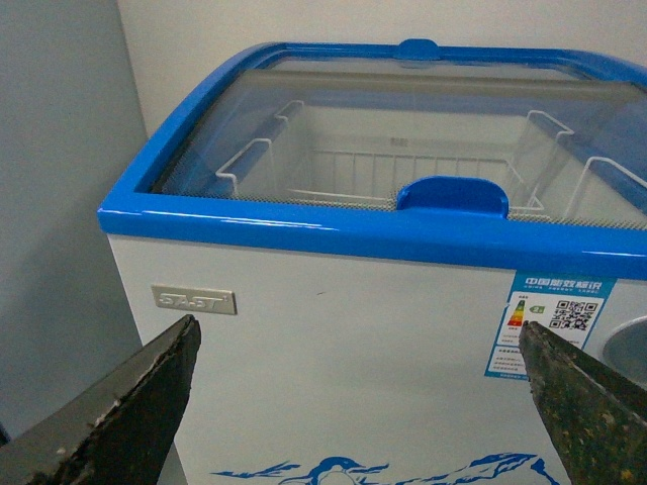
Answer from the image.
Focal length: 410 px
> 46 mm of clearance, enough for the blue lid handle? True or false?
true
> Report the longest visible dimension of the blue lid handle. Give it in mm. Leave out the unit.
74
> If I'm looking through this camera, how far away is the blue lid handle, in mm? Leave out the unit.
283
